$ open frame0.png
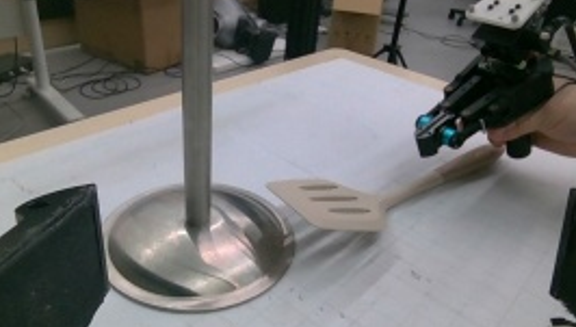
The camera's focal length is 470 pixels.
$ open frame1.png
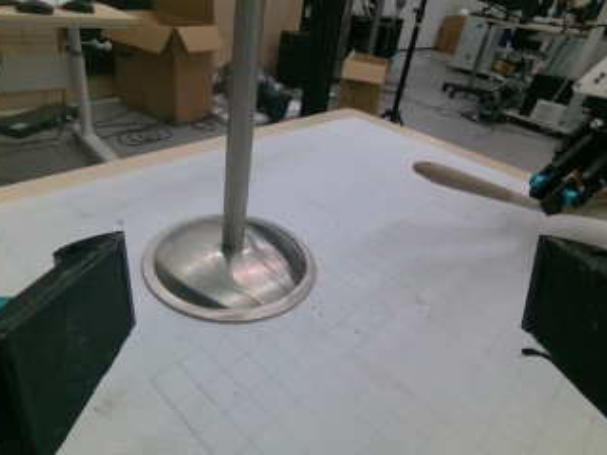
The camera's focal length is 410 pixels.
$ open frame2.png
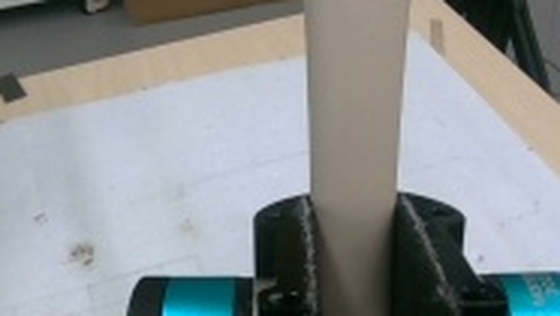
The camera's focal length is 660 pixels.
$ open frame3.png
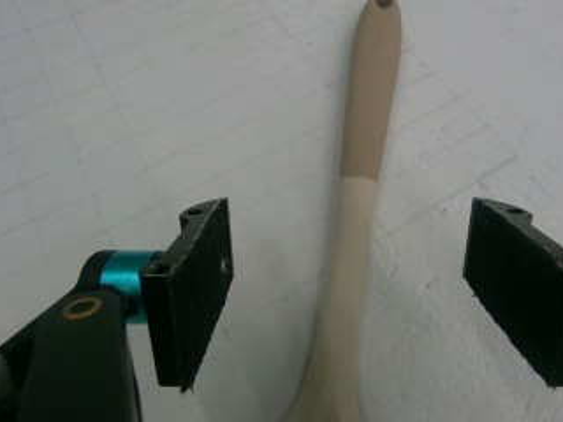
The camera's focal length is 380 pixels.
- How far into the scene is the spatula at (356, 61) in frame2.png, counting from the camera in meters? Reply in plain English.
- I'd estimate 0.092m.
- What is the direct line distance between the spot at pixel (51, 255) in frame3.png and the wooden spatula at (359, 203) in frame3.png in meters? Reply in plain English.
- Close to 0.122m.
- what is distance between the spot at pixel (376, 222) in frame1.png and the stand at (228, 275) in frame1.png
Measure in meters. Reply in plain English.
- Around 0.198m, point to point.
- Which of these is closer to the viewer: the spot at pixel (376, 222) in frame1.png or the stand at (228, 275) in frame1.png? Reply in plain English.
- The stand at (228, 275) in frame1.png sits closer.
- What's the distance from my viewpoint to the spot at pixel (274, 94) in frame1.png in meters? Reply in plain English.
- Looks like 2.506m.
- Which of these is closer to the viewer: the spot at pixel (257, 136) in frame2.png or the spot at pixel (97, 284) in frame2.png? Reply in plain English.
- Looks like the spot at pixel (97, 284) in frame2.png.
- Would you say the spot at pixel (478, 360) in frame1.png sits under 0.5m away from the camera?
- Yes
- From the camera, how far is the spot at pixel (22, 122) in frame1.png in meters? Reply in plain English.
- Somewhere near 1.922m.
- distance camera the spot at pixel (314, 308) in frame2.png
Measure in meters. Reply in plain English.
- About 0.076m.
